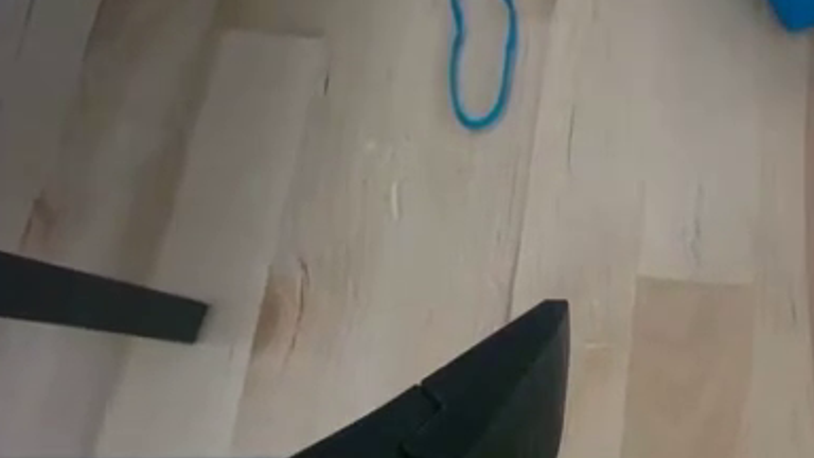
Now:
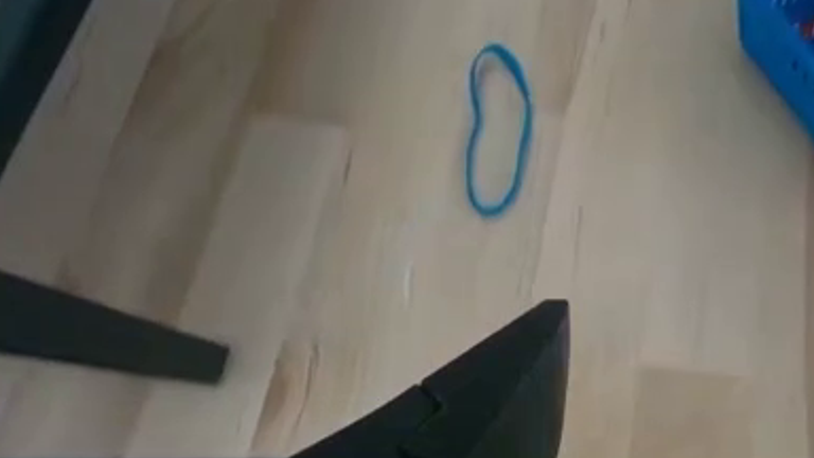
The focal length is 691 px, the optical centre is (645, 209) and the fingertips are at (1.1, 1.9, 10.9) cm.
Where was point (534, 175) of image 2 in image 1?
[521, 84]
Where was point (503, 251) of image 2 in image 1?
[493, 165]
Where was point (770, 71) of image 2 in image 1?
out of view
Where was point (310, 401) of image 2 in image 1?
[304, 321]
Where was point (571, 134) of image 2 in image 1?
[558, 42]
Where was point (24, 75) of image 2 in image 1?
out of view
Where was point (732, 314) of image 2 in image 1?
[730, 220]
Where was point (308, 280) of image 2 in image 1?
[294, 196]
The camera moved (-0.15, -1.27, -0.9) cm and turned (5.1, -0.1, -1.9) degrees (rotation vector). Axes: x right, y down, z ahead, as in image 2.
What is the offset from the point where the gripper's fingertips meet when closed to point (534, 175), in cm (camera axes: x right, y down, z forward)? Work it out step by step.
Same point in image 1: (521, 84)
Lens distortion: small
With the camera's turn undone = (521, 84) rotated by (-5.1, 0.1, 1.9) degrees = (527, 143)
Shift in y = 143 - 175 = -32 px
Pixels from centre = 143 - 209 = -66 px
Depth = (focal length × move down - pixels from centre × move ahead) / shift = (691 × (-1.27) - (-66) × (-0.9)) / (-32) = (-877.57 - 59.4) / (-32) = -936.97 / (-32) = 29.3 cm
Right of the camera = (x - centre x) × depth / focal length = (534 - 645) × 29.3 / 691 = -4.7 cm
Down from the camera = (y - centre y) × depth / focal length = (175 - 209) × 29.3 / 691 = -1.4 cm
Offset = (right, down, depth) - fingertips = (-4.7, -1.4, 29.3) - (1.1, 1.9, 10.9) = (-5.8, -3.3, 18.4) cm
Between the fingers? no
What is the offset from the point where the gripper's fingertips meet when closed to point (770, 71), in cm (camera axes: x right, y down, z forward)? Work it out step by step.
Same point in image 1: out of view, so can't triangulate
Depth ≈ 30.6 cm
Right of the camera = (x - centre x) × depth / focal length = (770 - 645) × 30.6 / 691 = 5.5 cm
Down from the camera = (y - centre y) × depth / focal length = (71 - 209) × 30.6 / 691 = -6.1 cm
Offset = (right, down, depth) - fingertips = (5.5, -6.1, 30.6) - (1.1, 1.9, 10.9) = (4.4, -8.0, 19.7) cm
Between the fingers? no
